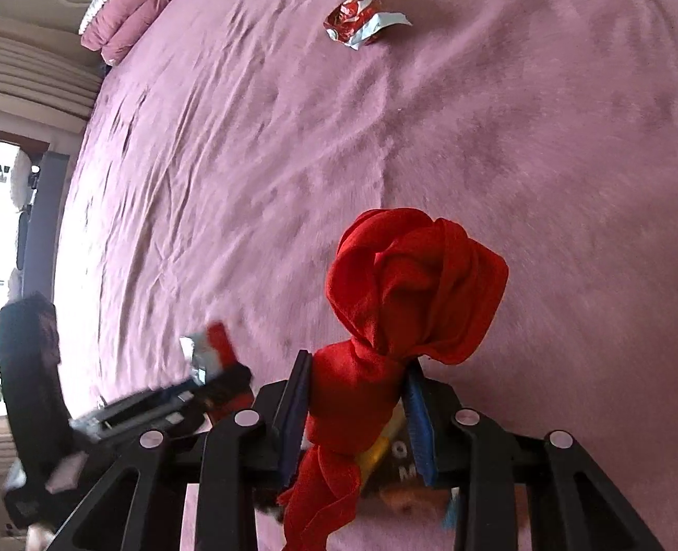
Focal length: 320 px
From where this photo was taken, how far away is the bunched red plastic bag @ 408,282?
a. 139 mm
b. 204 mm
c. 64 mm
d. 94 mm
d.
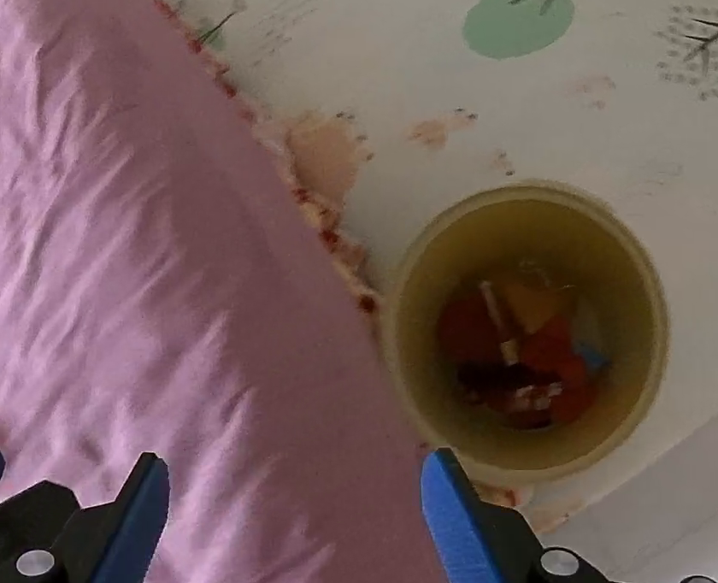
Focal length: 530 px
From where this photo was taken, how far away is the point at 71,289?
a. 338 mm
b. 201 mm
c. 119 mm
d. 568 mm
a.
